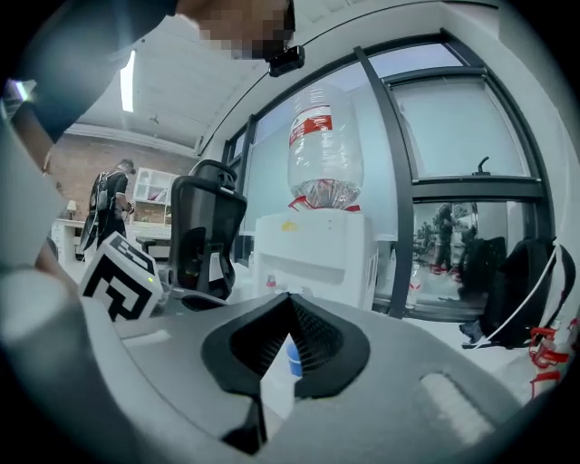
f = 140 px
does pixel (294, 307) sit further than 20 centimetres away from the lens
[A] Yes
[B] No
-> [B]
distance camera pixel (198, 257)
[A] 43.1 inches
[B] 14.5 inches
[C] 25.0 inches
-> [C]
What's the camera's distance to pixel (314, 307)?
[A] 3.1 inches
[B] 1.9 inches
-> [A]
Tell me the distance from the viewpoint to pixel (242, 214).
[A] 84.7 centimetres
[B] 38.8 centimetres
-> [A]
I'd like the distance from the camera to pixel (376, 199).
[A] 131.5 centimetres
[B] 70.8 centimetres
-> [B]
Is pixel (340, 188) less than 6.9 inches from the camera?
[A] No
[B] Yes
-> [A]
